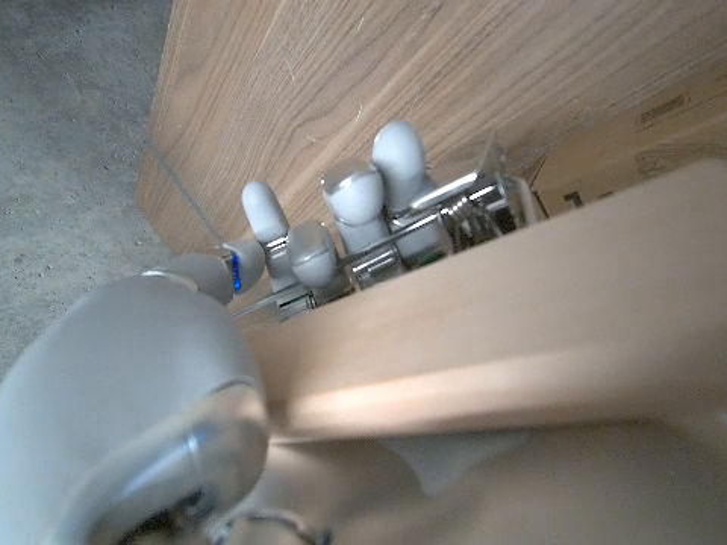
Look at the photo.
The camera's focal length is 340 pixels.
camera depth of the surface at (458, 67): 0.245 metres
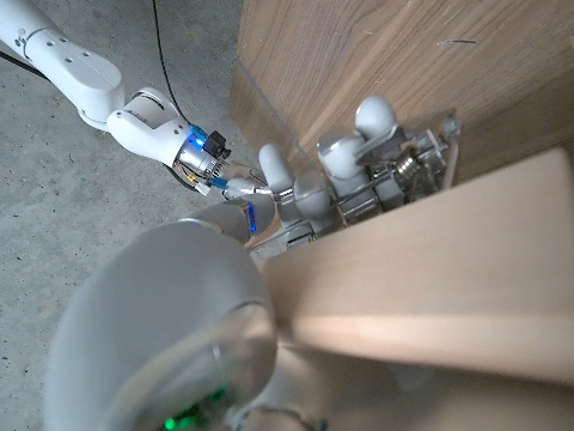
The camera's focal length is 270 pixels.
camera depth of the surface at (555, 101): 0.207 metres
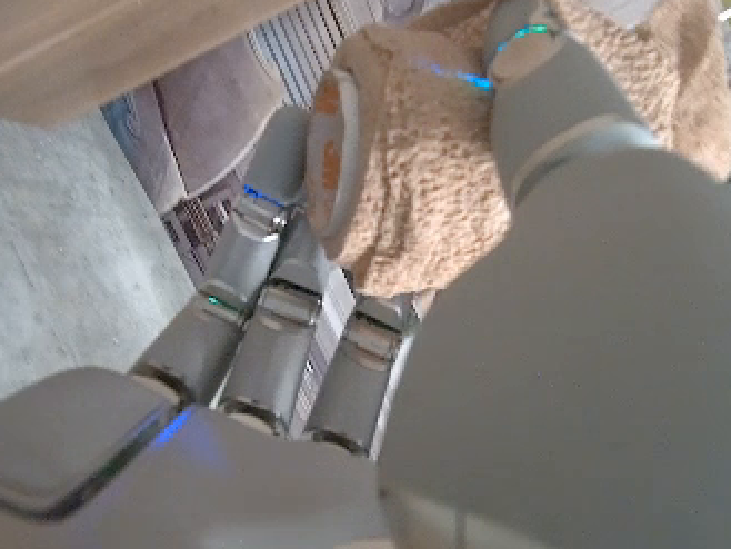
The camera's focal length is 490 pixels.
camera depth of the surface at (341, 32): 0.680 metres
